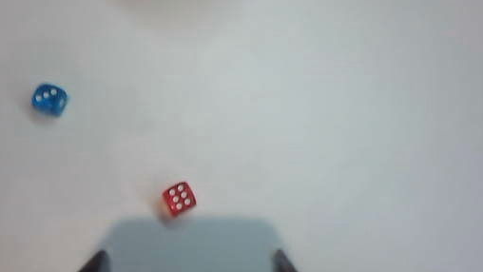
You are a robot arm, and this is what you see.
### Do you have the red die in sight?
Yes

